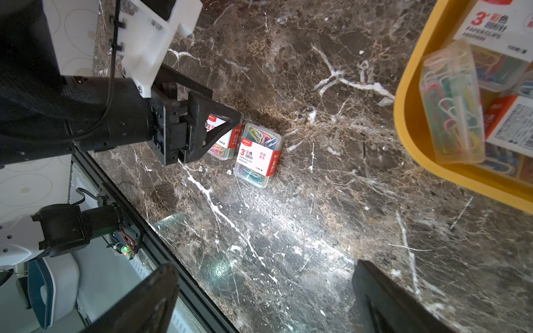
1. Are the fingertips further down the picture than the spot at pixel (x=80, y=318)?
No.
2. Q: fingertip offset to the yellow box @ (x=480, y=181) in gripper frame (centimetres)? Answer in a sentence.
Go 13.6 cm to the right, 2.7 cm up and 4.0 cm forward.
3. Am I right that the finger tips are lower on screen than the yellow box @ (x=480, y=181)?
Yes.
